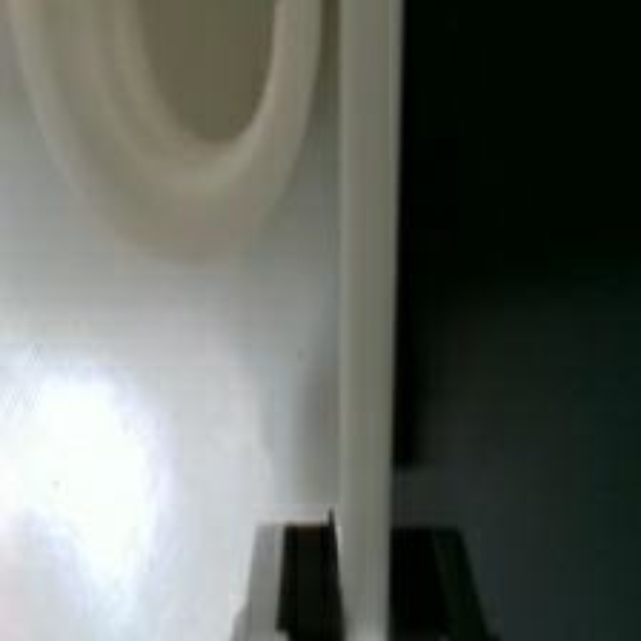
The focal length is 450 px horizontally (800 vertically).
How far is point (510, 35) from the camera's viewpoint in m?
0.08

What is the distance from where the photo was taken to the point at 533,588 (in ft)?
0.35

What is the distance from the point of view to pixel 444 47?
83mm

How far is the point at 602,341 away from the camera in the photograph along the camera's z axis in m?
0.09

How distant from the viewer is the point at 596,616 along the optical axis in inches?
4.24

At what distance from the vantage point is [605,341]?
0.09 metres

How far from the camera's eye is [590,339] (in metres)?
0.09

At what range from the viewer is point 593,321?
0.305 feet
